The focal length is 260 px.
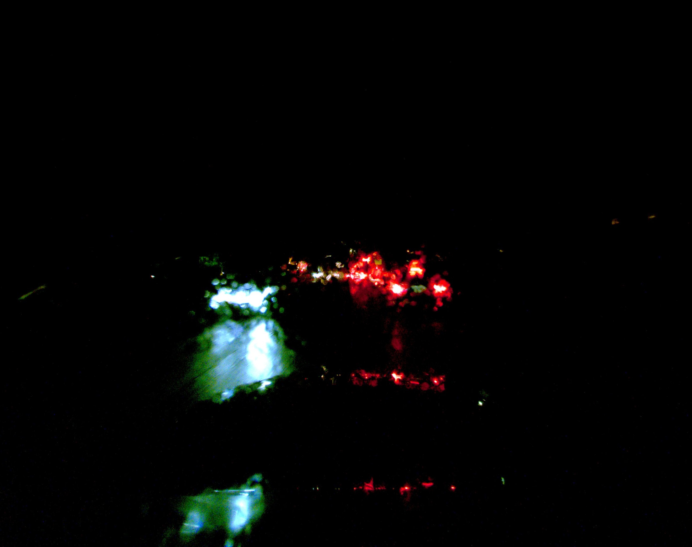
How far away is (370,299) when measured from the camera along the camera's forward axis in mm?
14534

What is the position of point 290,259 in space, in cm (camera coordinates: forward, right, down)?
(5896, -1366, -284)

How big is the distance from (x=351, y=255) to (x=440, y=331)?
58.0m

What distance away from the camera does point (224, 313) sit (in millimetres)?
10218

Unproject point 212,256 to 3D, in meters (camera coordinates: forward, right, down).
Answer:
(50.27, -26.86, -2.95)

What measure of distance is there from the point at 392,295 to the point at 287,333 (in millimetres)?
4299

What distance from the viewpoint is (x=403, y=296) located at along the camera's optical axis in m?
9.26

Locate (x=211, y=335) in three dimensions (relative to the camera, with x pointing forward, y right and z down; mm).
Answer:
(6438, -3460, 1570)

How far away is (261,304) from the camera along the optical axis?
10674 millimetres

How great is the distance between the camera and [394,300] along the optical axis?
936 cm

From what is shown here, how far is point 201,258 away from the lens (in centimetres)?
4921

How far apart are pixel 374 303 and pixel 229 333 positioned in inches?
291

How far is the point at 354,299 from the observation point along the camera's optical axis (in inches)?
575

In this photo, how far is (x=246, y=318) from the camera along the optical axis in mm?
10383

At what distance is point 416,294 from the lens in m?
9.27

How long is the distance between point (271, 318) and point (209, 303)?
6.79m

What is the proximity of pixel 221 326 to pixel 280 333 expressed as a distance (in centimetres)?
212
